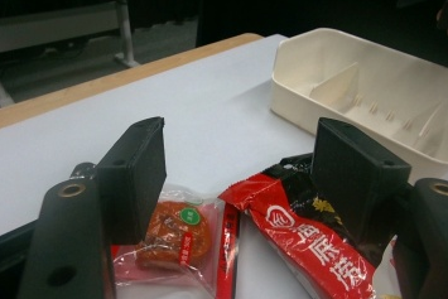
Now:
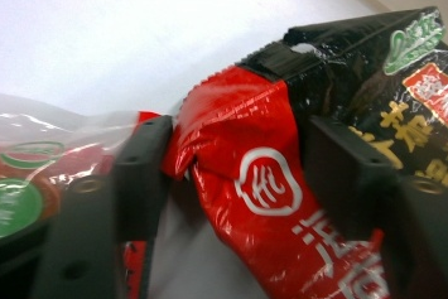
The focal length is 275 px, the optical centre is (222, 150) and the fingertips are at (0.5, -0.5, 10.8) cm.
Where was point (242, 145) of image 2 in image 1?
[267, 203]
